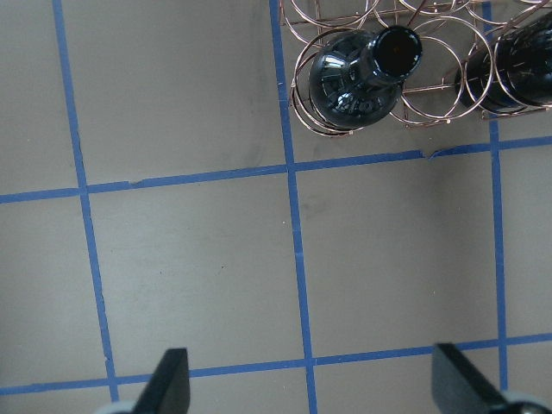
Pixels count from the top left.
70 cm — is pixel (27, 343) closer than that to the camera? yes
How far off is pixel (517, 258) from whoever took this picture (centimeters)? approximately 47.4 cm
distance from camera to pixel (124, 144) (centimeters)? approximately 46.0 cm
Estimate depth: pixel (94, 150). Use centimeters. approximately 46.1 cm
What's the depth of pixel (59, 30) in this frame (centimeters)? approximately 44.6 cm
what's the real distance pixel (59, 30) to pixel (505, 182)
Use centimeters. approximately 53.9 cm
